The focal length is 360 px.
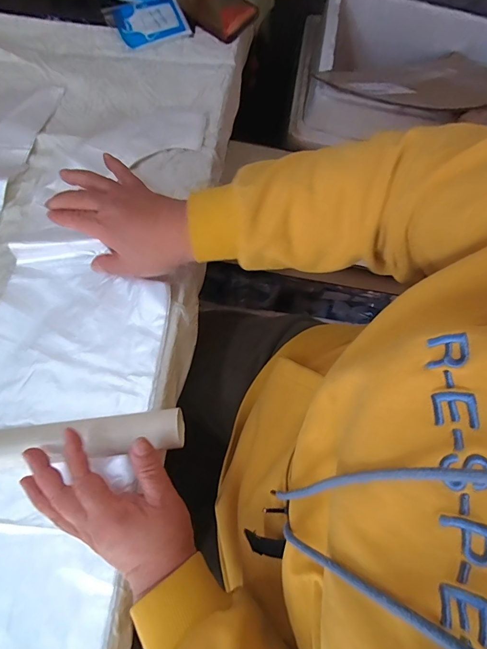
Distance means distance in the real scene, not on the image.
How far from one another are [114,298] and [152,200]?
0.12 metres

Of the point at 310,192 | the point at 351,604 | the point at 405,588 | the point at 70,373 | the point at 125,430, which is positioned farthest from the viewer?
the point at 70,373

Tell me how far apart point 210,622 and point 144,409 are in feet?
0.64

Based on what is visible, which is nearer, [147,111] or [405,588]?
[405,588]

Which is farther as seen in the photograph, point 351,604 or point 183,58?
point 183,58

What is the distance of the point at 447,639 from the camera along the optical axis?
0.507 feet

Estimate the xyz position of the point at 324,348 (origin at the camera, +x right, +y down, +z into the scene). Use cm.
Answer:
(10.0, 3.0, 45.3)

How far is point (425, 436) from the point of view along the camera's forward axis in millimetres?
201

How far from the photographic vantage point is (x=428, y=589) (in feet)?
0.58

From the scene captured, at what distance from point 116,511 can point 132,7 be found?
0.61 meters

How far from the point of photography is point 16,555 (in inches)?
13.33

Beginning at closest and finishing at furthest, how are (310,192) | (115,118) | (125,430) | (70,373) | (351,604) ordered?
(351,604) → (310,192) → (125,430) → (70,373) → (115,118)

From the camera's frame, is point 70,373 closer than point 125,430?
No

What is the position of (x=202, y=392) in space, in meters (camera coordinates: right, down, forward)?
(-0.059, 0.099, 0.517)

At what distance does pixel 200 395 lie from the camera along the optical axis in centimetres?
51.8

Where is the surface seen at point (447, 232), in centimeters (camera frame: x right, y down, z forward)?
(13.7, -6.1, 24.7)

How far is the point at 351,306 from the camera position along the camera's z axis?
0.88 m

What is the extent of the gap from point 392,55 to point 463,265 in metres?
0.83

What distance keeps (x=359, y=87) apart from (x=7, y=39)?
541 millimetres

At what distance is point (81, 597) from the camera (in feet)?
1.09

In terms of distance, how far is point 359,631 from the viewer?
0.635 feet

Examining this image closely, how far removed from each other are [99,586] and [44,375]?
0.702ft

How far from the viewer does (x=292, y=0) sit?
785mm
